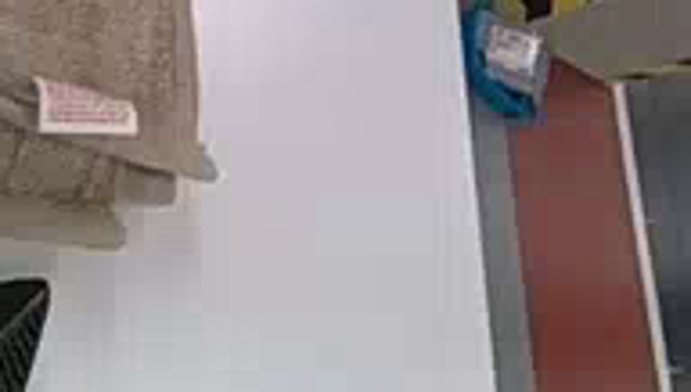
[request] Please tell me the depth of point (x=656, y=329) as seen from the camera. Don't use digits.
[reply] Nine feet
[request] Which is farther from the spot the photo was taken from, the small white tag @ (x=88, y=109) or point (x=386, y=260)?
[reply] Point (x=386, y=260)
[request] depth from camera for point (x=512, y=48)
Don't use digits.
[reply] Seven feet
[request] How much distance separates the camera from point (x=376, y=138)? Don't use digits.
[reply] One foot
